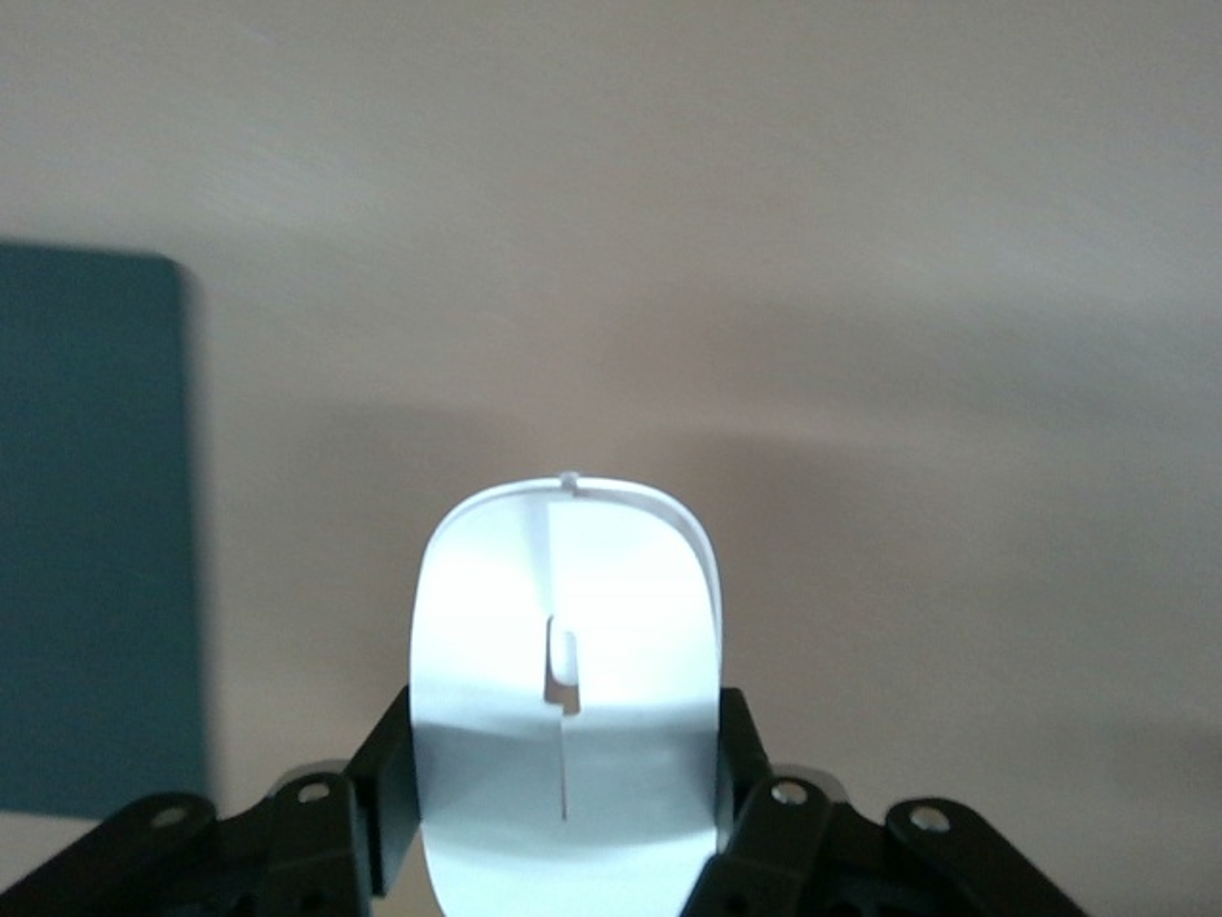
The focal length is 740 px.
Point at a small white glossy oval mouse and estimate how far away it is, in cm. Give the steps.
Pixel: (566, 625)
Endpoints: (413, 695), (716, 695)
Size in pixels = 716 - 413 = 303 px
Actual size ≈ 5.3 cm
Depth = focal length * actual size / size in pixels = 740 * 5.3 / 303 = 12.9 cm
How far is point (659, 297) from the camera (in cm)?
22.1
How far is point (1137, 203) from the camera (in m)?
0.21
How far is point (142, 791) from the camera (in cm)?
26.9
